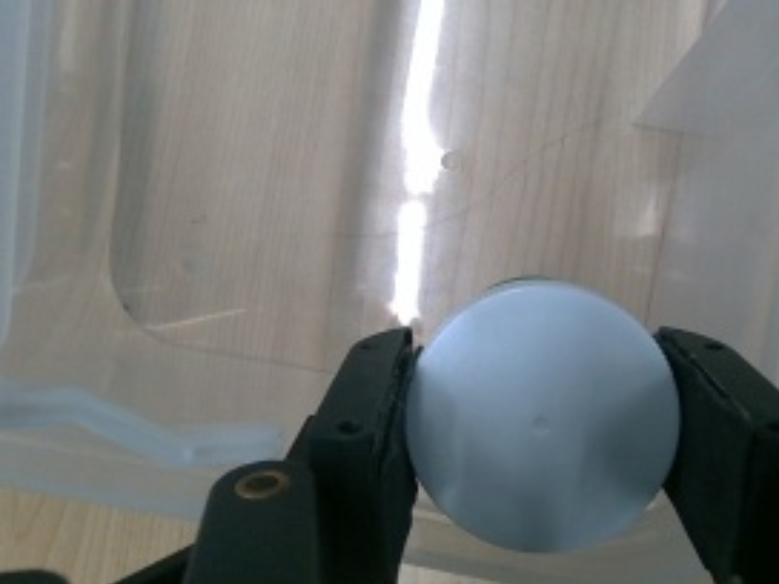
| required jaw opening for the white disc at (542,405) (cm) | 3.7 |
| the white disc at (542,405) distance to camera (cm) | 8.5 |
